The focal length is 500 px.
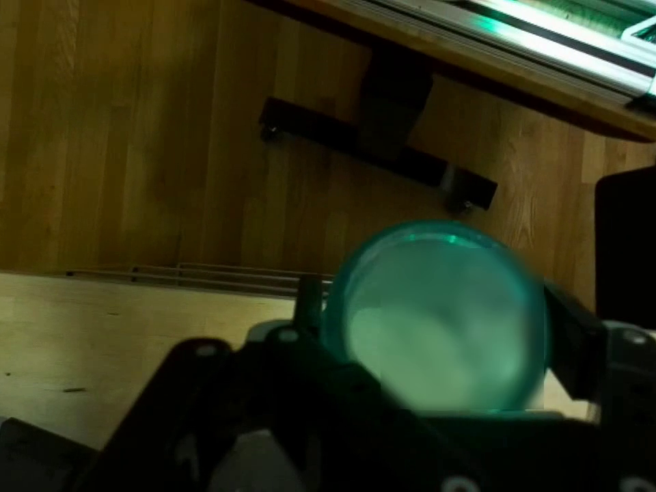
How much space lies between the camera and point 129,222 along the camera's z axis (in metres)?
1.446

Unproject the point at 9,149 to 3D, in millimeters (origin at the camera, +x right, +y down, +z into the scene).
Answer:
(-925, -280, 1468)

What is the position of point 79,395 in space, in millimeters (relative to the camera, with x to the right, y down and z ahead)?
(-240, 145, 486)

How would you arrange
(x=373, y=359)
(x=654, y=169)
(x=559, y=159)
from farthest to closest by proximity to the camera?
(x=559, y=159) → (x=654, y=169) → (x=373, y=359)

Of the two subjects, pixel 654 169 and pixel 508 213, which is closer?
pixel 654 169

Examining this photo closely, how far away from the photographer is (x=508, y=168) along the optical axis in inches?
54.88

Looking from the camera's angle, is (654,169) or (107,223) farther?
(107,223)

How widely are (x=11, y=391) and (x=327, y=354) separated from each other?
0.499 m

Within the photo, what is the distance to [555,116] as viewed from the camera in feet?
1.884

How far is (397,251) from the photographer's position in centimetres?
15.7

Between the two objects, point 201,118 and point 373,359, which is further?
point 201,118

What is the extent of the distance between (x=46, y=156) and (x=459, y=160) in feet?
3.883

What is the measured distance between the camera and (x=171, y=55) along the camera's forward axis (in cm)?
144.3

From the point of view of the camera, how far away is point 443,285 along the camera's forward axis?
152 mm

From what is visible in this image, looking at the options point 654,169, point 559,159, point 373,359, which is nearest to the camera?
point 373,359

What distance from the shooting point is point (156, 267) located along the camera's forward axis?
142.5 centimetres

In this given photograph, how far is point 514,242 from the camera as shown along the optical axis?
1.398 metres

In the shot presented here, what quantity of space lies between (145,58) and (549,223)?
1.238 m

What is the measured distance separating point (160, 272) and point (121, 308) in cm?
98.8

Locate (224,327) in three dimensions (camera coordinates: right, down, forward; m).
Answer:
(-0.099, 0.078, 0.481)

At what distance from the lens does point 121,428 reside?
0.091 m

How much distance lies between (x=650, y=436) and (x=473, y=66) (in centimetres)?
48.7

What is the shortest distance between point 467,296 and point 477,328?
0.010 m
